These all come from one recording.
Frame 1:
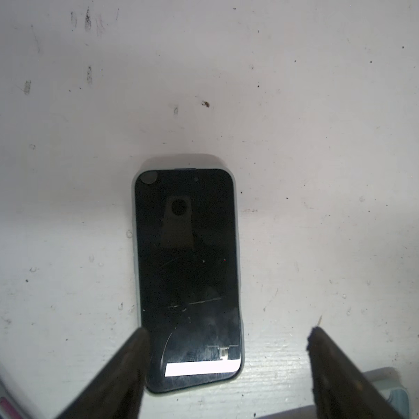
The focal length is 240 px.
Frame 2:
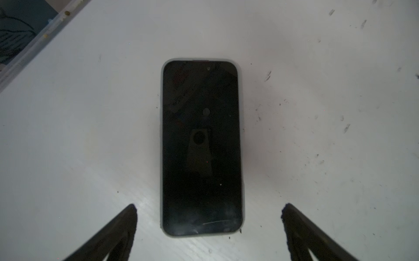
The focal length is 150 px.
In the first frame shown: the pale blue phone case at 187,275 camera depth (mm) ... 168
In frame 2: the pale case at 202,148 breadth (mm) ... 73
